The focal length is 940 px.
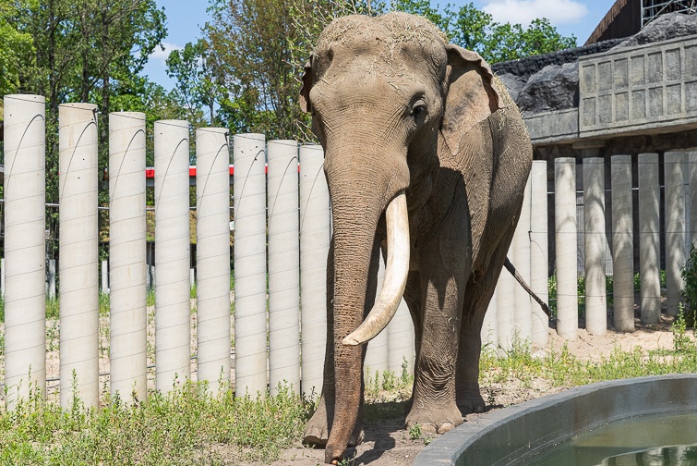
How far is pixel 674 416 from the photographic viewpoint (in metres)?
6.53

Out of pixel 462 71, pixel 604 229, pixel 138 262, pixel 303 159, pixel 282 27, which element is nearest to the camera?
pixel 462 71

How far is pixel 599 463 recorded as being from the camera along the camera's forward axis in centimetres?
503

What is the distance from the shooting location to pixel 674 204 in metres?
13.1

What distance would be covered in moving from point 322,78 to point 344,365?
144cm

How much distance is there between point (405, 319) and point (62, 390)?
11.7ft

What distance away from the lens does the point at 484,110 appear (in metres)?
5.31

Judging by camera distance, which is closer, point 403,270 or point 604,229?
point 403,270

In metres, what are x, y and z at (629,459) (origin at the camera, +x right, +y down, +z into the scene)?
(1.53, 1.23, 5.10)

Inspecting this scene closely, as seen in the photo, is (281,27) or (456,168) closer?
(456,168)

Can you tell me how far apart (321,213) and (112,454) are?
3417mm

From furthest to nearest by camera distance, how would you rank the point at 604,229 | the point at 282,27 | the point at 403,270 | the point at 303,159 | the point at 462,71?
1. the point at 282,27
2. the point at 604,229
3. the point at 303,159
4. the point at 462,71
5. the point at 403,270

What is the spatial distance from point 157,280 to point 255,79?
21809 mm

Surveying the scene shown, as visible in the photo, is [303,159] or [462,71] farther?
[303,159]

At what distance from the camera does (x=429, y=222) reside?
5.46 m

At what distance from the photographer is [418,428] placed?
17.6ft

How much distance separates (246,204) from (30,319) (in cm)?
189

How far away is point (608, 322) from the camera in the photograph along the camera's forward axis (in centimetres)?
1387

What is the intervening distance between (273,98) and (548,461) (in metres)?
23.5

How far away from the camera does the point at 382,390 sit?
8025 mm

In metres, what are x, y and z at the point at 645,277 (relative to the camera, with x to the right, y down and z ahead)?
(4.18, 0.63, 13.17)

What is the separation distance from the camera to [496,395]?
24.9 ft

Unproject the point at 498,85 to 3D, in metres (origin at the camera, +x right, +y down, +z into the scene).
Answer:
(0.92, -0.90, 5.79)
